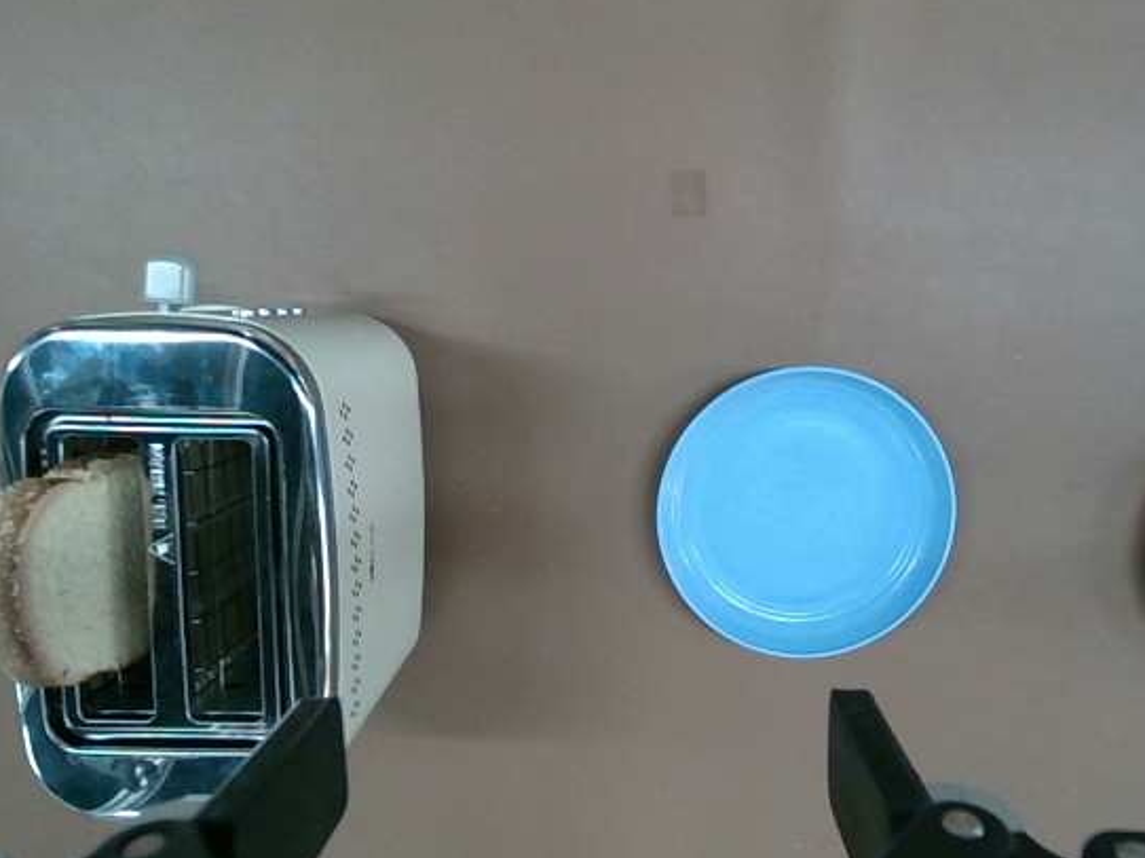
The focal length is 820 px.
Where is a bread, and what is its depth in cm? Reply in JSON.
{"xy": [68, 531], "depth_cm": 35.7}
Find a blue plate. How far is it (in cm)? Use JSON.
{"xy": [810, 493], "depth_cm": 55.6}
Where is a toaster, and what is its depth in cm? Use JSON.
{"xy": [269, 419], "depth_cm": 37.1}
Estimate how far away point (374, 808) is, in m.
0.590
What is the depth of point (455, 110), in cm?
53.0
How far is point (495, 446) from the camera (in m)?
0.558
